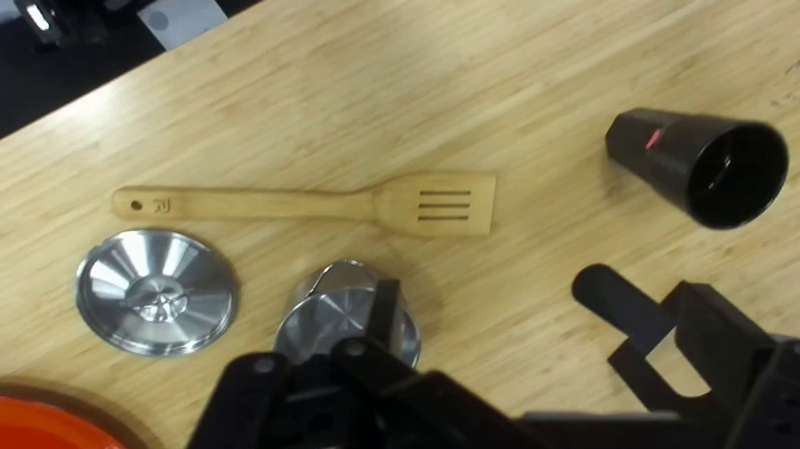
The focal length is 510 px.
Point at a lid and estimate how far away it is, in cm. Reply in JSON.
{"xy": [157, 292], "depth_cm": 41.3}
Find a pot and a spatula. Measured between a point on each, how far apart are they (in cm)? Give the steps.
Pot: pixel (332, 315), depth ≈ 41.6 cm
Spatula: pixel (294, 202), depth ≈ 40.5 cm
Offset across the image ≈ 9.5 cm
Depth offset = 41.6 - 40.5 = 1.1 cm
Distance = sqrt(offset across the image^2 + depth offset^2) = sqrt(9.5^2 + 1.1^2) = 9.6 cm
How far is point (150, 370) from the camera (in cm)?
45.0
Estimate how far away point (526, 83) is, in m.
0.417
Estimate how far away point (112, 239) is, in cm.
39.0
